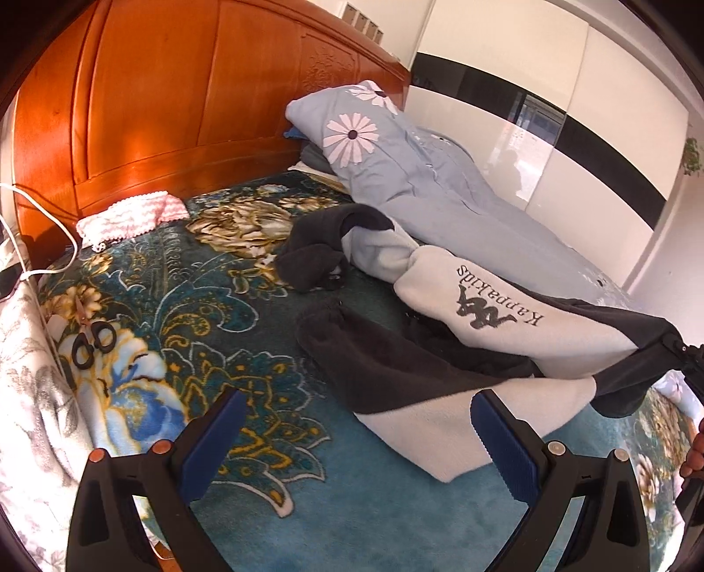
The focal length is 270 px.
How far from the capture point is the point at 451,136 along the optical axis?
145.4cm

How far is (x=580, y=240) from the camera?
1.371 m

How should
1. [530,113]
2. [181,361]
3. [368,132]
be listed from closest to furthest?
[181,361] → [368,132] → [530,113]

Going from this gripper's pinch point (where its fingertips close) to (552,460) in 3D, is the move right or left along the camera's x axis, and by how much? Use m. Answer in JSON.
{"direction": "right", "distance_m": 0.060}

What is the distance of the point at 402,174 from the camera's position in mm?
631

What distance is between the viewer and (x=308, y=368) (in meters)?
0.280

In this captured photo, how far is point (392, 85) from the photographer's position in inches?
39.78

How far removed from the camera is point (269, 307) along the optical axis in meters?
0.335

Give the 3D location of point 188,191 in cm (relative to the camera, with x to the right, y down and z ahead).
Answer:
(-38.8, -27.5, 49.3)

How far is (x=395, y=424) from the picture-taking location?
0.223 meters

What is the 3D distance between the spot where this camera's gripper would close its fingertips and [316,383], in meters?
0.148

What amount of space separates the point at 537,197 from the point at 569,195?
25.0cm

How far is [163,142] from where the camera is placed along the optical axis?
354 millimetres

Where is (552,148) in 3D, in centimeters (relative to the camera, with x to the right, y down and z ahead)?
(127.5, -105.0, 117.4)

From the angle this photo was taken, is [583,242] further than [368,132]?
Yes

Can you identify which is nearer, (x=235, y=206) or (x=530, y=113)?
(x=235, y=206)

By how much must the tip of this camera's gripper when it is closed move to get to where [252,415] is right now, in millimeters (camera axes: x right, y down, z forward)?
(-94, 60, 89)

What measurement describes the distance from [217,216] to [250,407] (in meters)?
0.406

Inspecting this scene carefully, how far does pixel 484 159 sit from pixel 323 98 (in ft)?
4.540

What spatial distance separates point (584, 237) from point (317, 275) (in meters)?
1.979

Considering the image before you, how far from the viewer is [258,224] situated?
476mm

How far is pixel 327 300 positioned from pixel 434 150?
2.676ft

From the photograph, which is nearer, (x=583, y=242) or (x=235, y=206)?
(x=235, y=206)

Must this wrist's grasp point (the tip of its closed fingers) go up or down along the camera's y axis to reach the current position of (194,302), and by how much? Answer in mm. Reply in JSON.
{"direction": "up", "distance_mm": 45}

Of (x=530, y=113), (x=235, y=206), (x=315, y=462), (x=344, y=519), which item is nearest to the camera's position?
(x=344, y=519)

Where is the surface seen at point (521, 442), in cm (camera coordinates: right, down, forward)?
(5.5, 4.4, 7.0)

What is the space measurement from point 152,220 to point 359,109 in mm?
562
